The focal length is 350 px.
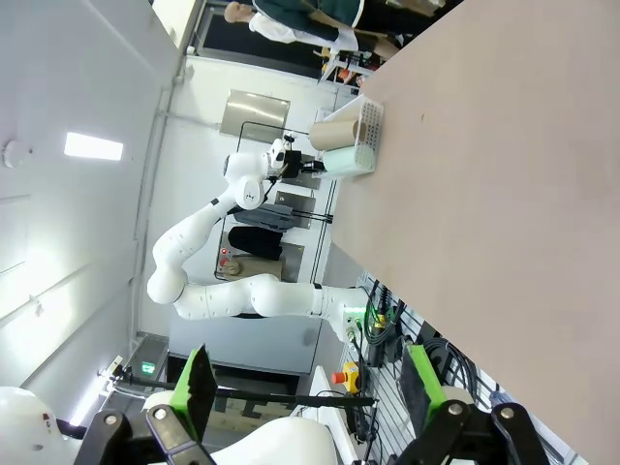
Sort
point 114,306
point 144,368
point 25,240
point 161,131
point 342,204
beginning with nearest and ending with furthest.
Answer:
point 342,204
point 25,240
point 114,306
point 161,131
point 144,368

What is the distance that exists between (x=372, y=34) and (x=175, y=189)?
308.4cm

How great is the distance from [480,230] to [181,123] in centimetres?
431.0

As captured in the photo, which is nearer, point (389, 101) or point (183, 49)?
point (389, 101)

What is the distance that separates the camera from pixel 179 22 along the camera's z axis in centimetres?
339.0

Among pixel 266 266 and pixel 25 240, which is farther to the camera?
pixel 266 266

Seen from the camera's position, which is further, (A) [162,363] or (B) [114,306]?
(A) [162,363]

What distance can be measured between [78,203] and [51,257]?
542 millimetres

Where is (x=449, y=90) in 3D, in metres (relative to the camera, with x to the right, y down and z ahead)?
(0.249, -0.283, 0.560)

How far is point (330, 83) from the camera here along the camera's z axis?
13.594ft

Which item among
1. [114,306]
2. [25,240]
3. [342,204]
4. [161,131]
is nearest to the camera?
[342,204]

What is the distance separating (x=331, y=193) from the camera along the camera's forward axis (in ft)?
14.455

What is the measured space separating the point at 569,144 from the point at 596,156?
0.144 feet

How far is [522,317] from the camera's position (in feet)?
1.098

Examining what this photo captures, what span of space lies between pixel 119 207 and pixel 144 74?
4.749 feet

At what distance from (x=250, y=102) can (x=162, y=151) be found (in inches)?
50.17

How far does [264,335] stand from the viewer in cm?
430.9

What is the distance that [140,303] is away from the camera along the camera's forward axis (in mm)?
4227

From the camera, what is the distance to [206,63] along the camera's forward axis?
390.4 centimetres

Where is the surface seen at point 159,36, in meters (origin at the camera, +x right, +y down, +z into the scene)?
(-1.679, -2.301, 3.098)

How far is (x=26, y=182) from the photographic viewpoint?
1.726m

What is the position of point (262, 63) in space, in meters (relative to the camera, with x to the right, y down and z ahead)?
(-0.636, -2.297, 3.963)

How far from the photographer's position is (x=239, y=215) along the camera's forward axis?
14.015 feet
